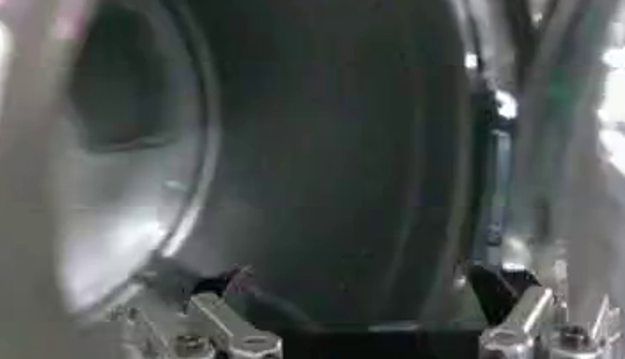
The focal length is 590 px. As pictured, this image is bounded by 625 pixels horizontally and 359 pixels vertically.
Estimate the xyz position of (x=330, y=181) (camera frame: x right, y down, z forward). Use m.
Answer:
(0.018, 0.001, 0.567)

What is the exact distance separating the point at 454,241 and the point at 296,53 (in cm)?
23.6

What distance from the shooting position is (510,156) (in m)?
0.580

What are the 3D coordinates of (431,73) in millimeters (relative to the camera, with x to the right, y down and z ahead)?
(110, -99, 534)

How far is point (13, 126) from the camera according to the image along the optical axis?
26.2 centimetres

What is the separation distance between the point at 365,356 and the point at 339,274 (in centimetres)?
41.4

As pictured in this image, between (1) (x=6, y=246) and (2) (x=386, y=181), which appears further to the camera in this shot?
(2) (x=386, y=181)

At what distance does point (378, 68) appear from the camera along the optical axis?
0.536 metres

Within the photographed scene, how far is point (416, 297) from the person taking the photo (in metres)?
0.568

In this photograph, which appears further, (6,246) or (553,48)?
(553,48)

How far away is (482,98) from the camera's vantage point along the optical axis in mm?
551

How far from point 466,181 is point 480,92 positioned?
0.087 meters

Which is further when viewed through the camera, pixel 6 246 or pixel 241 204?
pixel 241 204

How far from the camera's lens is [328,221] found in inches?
22.50

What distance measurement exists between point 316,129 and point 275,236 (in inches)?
4.27

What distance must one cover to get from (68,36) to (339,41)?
0.293 m

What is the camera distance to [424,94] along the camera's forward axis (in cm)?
54.3

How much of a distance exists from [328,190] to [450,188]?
118mm

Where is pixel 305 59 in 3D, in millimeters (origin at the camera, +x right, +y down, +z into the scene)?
(-6, -110, 530)

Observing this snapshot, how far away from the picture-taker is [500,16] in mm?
535

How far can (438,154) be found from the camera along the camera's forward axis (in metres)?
0.559
